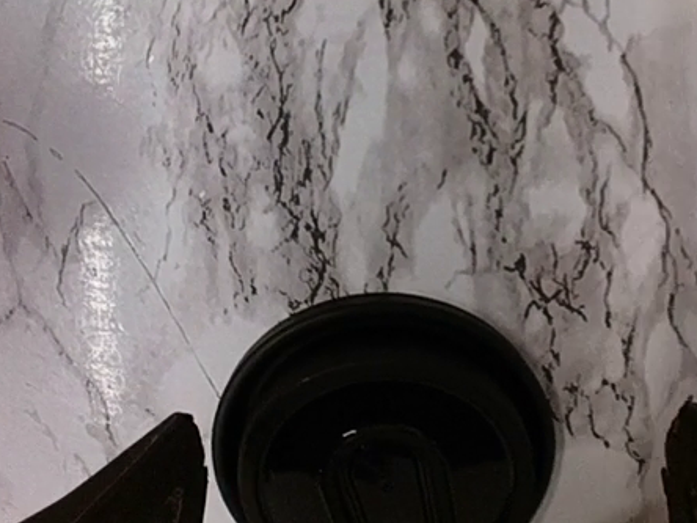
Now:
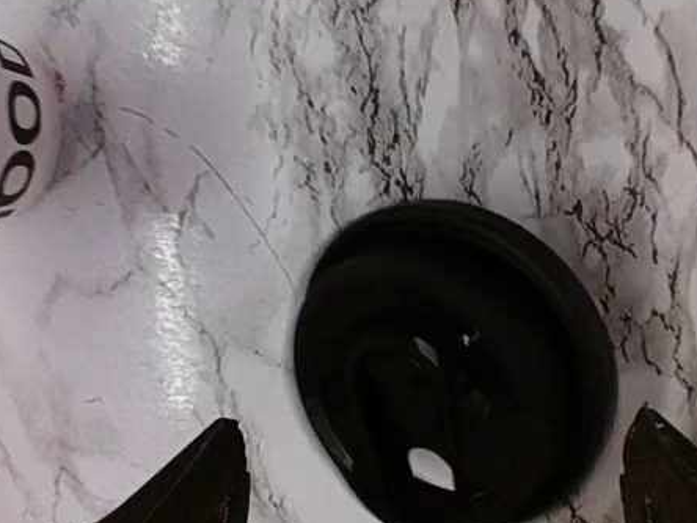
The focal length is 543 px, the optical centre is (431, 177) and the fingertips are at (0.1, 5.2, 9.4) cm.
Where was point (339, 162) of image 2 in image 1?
[240, 199]
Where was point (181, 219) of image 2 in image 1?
[64, 253]
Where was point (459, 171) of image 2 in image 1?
[381, 217]
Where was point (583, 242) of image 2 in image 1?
[525, 303]
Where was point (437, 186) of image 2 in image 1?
[354, 233]
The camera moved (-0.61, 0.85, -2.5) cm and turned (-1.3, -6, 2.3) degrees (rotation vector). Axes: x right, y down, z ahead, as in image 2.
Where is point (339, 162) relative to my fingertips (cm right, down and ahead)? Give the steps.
Match in image 1: (240, 199)
Lens distortion: too large to triangulate
Estimated depth ≈ 15.6 cm
Right of the camera = (x - centre x) · depth / focal length = (339 - 431) · 15.6 / 543 = -2.6 cm
Down from the camera = (y - centre y) · depth / focal length = (162 - 177) · 15.6 / 543 = -0.4 cm
From the fingertips = (right, down, depth) - fingertips = (-2.6, -0.4, 15.6) - (0.1, 5.2, 9.4) = (-2.7, -5.6, 6.2) cm
Between the fingers? no
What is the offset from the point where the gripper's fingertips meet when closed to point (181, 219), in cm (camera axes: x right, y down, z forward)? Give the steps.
Match in image 1: (64, 253)
Lens distortion: too large to triangulate
Estimated depth ≈ 15.6 cm
Right of the camera ≈ -7.8 cm
Down from the camera ≈ 1.3 cm
From the fingertips = (right, down, depth) - fingertips = (-7.8, 1.3, 15.6) - (0.1, 5.2, 9.4) = (-7.9, -3.9, 6.2) cm
Between the fingers? no
